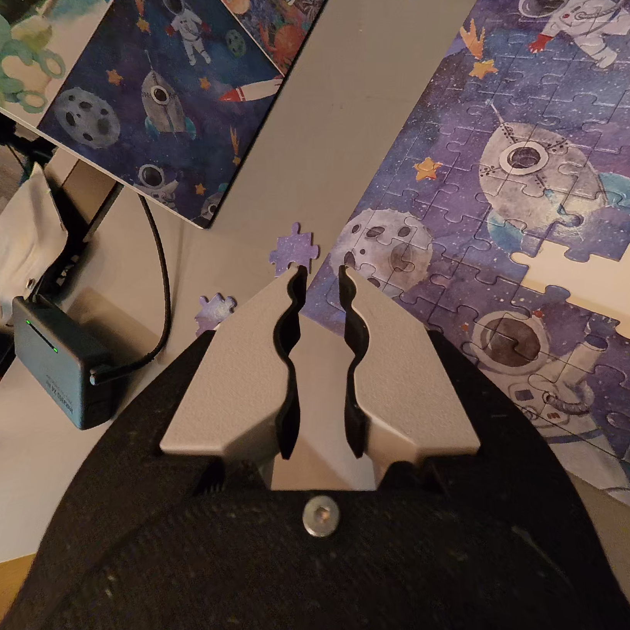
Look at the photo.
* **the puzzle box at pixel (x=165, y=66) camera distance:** 8.2 inches
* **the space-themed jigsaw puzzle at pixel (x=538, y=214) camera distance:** 6.1 inches
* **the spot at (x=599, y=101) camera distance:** 6.1 inches
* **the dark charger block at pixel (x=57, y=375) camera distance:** 9.3 inches
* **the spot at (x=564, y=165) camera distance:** 6.1 inches
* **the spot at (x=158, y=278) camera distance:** 10.5 inches
